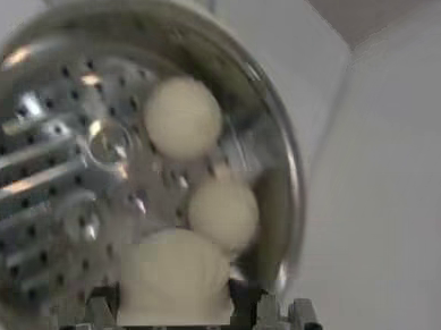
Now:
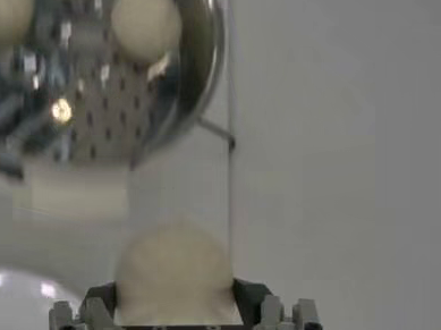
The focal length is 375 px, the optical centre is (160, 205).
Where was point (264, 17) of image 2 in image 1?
[337, 211]
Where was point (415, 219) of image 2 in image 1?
out of view
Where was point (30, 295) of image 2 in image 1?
out of view
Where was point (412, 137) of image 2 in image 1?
out of view
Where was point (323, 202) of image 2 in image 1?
out of view
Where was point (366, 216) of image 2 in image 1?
out of view
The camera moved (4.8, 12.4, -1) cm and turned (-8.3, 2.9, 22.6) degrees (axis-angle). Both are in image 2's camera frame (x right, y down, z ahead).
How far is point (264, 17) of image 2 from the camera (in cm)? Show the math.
In image 1: (337, 211)
Lens distortion: small
Corrected for the turn = (337, 211) rotated by (8.3, -2.9, -22.6) degrees = (296, 93)
Shift in y = 93 − 17 = 76 px
Pixels from centre = 93 − 205 = -112 px
Depth = (focal length × move down − pixels from centre × move ahead) / shift = (375 × 12.4 − (-112) × (-1)) / 76 = (4650 − 112) / 76 = 4538 / 76 = 59.7 cm
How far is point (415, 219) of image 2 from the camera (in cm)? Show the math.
In image 1: out of view, so can't triangulate
Depth by eye ≈ 44.9 cm
